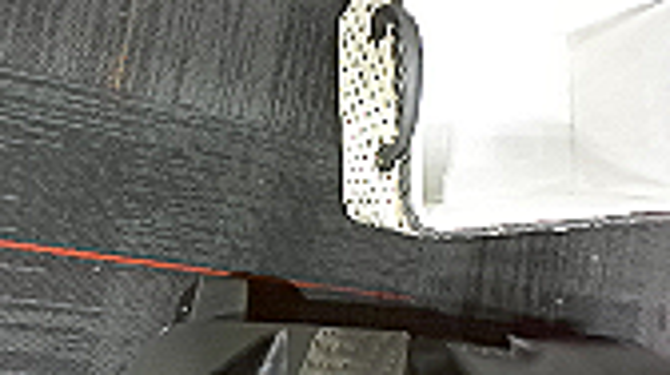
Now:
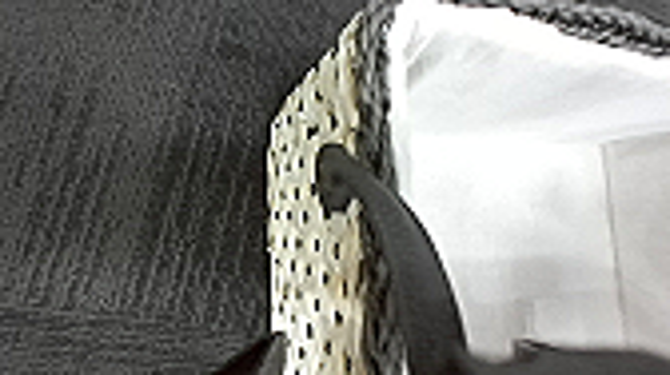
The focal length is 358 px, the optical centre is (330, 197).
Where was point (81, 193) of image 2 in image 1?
[241, 58]
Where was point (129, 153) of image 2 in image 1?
[263, 37]
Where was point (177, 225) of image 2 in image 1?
[289, 78]
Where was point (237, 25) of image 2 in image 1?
out of view
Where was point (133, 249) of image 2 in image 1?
[268, 90]
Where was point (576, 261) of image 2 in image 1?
[545, 116]
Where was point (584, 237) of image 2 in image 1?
[552, 100]
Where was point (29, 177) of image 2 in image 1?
[217, 49]
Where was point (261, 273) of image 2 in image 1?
[335, 109]
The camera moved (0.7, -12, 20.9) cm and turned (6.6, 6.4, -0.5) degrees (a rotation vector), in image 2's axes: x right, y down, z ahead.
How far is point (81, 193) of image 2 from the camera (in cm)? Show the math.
Same point in image 1: (241, 58)
Lens distortion: small
Corrected for the turn = (241, 58) rotated by (-6.6, -6.4, 0.5) degrees = (202, 99)
Shift in x = 202 - 81 = 121 px
Pixels from centre = 202 - 330 = -128 px
Depth = (focal length * move right - pixels from centre * move ahead) / shift = (358 * 0.7 - (-128) * 20.9) / 121 = (250.6 - (-2675.2)) / 121 = 2925.8 / 121 = 24.2 cm
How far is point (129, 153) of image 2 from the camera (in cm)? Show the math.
Same point in image 1: (263, 37)
Lens distortion: small
Corrected for the turn = (263, 37) rotated by (-6.6, -6.4, 0.5) degrees = (226, 80)
Shift in x = 226 - 129 = 97 px
Pixels from centre = 226 - 330 = -104 px
Depth = (focal length * move right - pixels from centre * move ahead) / shift = (358 * 0.7 - (-104) * 20.9) / 97 = (250.6 - (-2173.6)) / 97 = 2424.2 / 97 = 25.0 cm
